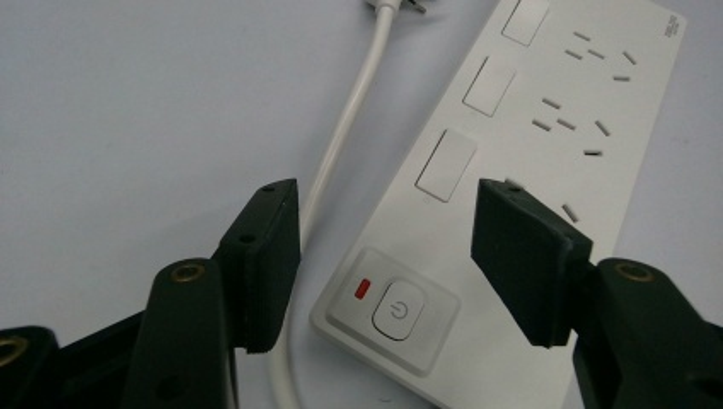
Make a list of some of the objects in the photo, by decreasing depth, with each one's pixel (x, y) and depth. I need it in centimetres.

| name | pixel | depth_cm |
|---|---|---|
| white power strip | [560, 101] | 15.7 |
| white power cable | [283, 377] | 13.2 |

